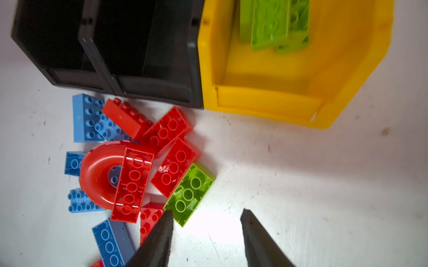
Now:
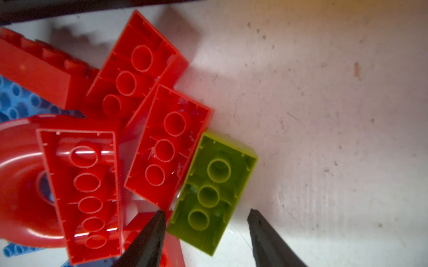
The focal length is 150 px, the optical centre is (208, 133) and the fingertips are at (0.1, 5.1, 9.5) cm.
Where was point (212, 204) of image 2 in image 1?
[188, 199]
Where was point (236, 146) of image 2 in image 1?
[206, 173]
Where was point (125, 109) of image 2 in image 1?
[159, 144]
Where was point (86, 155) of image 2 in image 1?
[138, 162]
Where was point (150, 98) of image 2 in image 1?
[172, 142]
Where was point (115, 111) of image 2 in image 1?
[154, 144]
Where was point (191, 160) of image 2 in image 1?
[184, 175]
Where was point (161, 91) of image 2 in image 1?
[178, 140]
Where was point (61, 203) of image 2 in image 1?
[120, 182]
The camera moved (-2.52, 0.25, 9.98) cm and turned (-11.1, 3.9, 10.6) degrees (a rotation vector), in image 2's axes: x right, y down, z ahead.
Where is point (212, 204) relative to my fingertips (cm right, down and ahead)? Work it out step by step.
In image 1: (188, 199)
Lens distortion: small, but non-square pixels can throw off triangulation
Estimated depth: about 9.1 cm
Right of the camera: about 0.2 cm
Down from the camera: about 4.0 cm
Offset = (right, down, depth) - fingertips = (0.2, 4.0, 9.1) - (0.1, 5.1, 9.5) = (0.1, -1.1, -0.4) cm
Between the fingers? maybe
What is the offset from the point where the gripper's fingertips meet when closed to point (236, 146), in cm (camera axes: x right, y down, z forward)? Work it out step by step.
In image 1: (206, 173)
Lens distortion: small
With the camera's turn undone = (206, 173) rotated by (11.1, -3.9, -10.6) degrees = (201, 144)
Shift in x = 201 - 236 = -35 px
Pixels from centre = 201 - 208 = -7 px
Depth = (focal length * move right - pixels from centre * move ahead) / shift = (150 * (-2.52) - (-7) * 9.98) / (-35) = (-378 - (-69.86)) / (-35) = -308.14 / (-35) = 8.8 cm
Right of the camera = (x - centre x) * depth / focal length = (236 - 208) * 8.8 / 150 = 1.6 cm
Down from the camera = (y - centre y) * depth / focal length = (146 - 133) * 8.8 / 150 = 0.8 cm
Offset = (right, down, depth) - fingertips = (1.6, 0.8, 8.8) - (0.1, 5.1, 9.5) = (1.5, -4.3, -0.7) cm
Between the fingers? no
